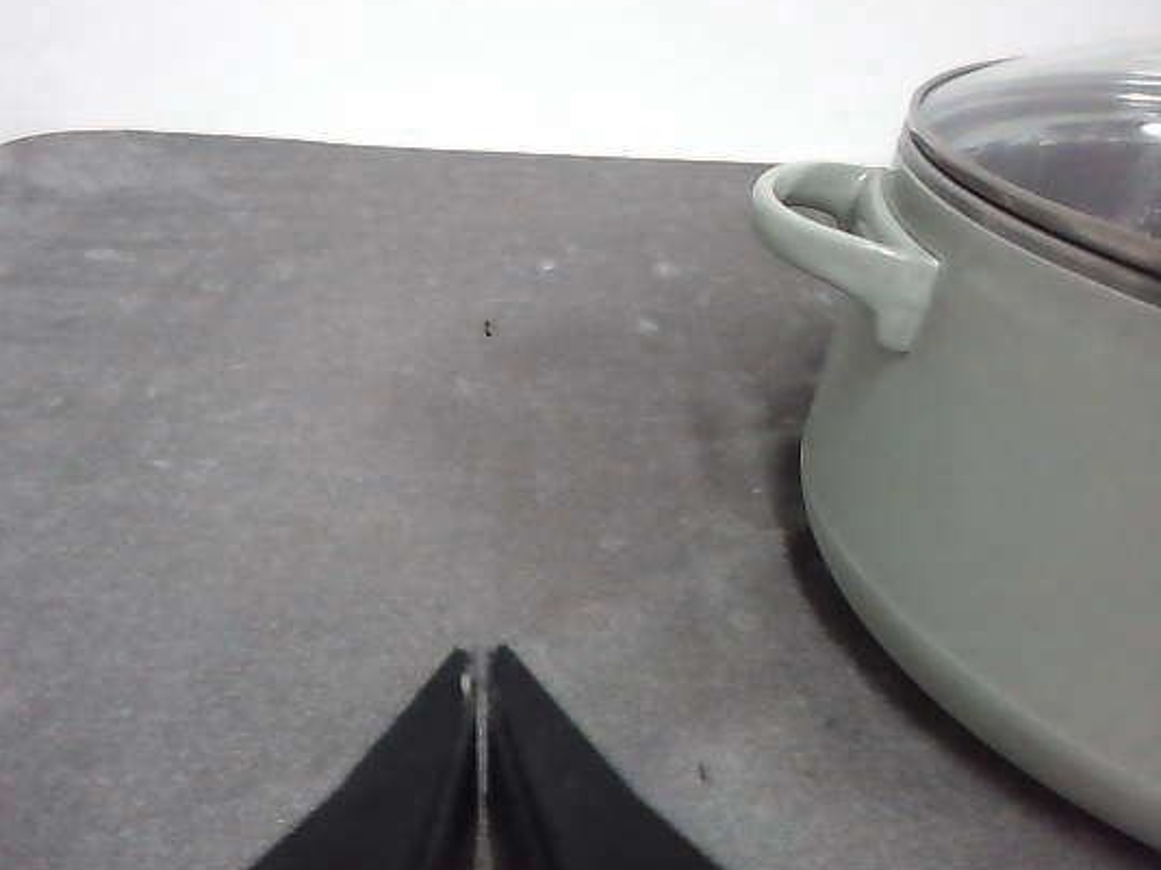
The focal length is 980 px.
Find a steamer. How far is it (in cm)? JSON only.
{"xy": [988, 508], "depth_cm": 22.7}
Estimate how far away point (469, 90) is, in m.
0.707
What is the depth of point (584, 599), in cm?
31.5
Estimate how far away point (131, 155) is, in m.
0.690
